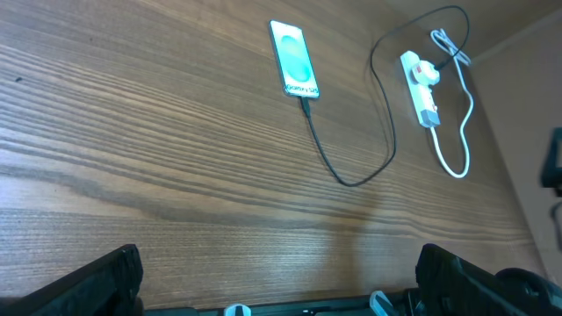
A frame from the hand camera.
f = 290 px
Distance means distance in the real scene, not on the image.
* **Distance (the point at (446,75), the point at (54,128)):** 95cm.
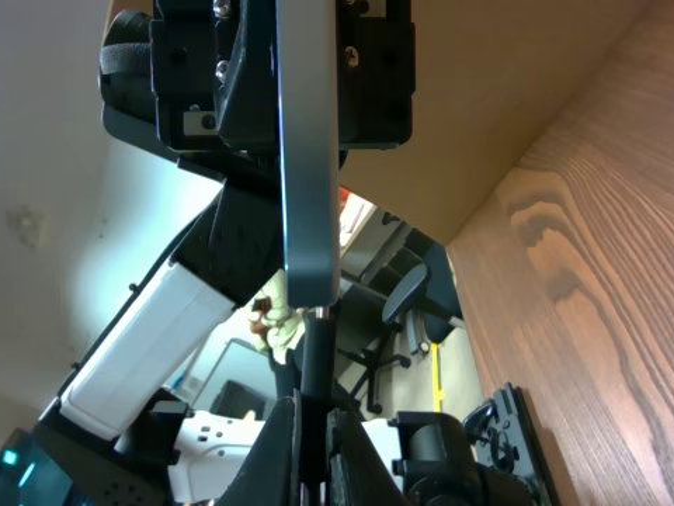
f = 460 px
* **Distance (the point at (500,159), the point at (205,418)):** 63cm.
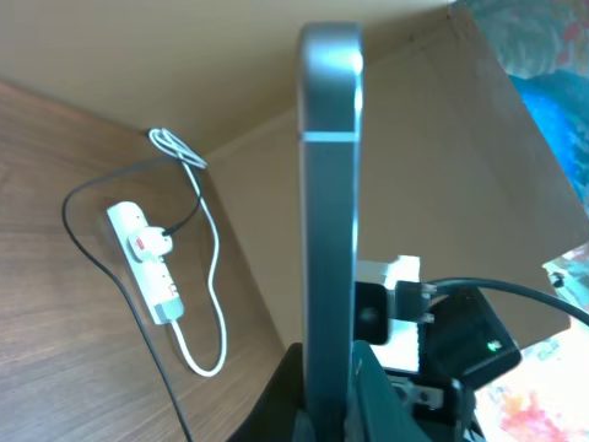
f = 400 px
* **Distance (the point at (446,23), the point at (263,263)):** 74cm.
